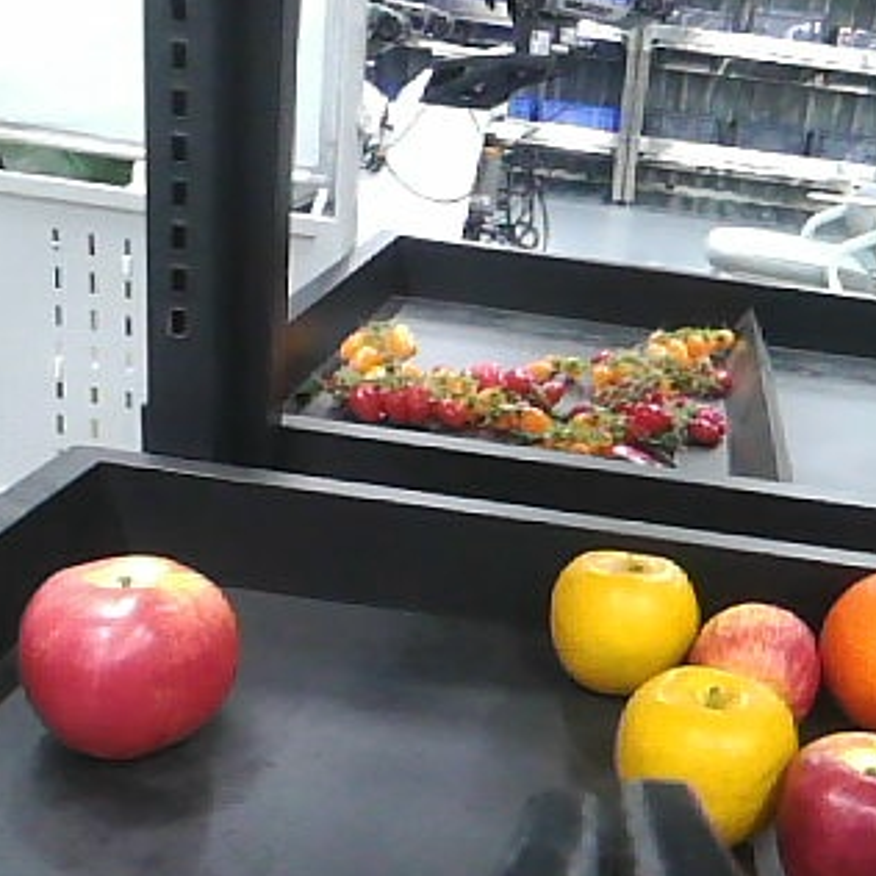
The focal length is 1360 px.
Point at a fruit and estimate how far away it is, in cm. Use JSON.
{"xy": [713, 730], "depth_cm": 61.5}
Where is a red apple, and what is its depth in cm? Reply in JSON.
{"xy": [128, 636], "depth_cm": 60.6}
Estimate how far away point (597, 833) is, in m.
0.10
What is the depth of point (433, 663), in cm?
78.0
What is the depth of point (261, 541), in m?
0.82
